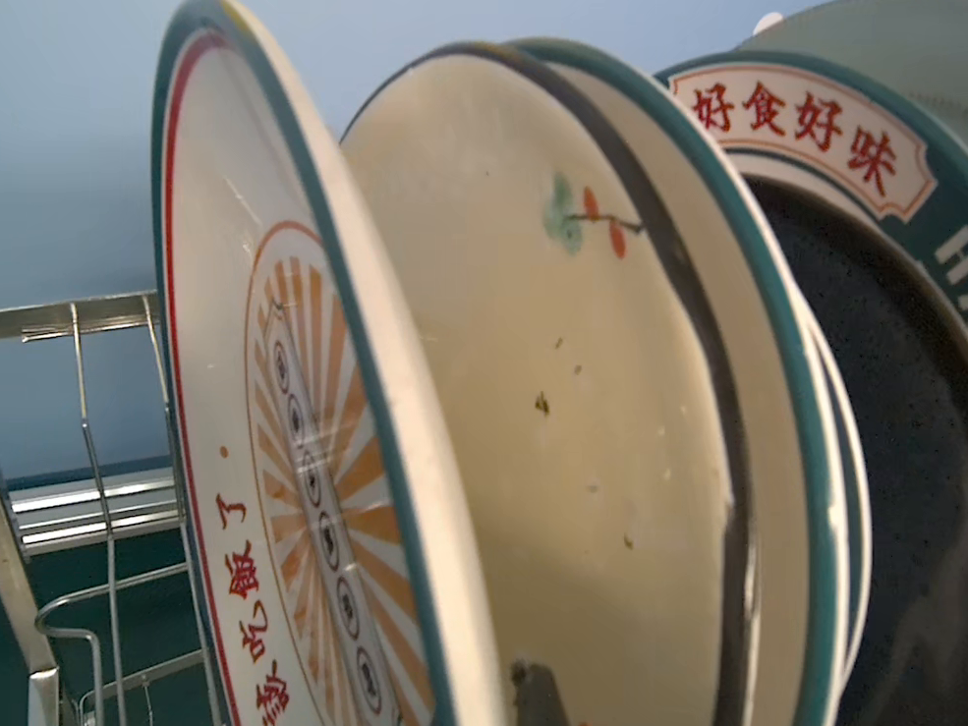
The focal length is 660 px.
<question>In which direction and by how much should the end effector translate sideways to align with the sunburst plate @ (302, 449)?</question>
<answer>0.040 meters to the left</answer>
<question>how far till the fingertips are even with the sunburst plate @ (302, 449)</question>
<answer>around 0.073 meters</answer>
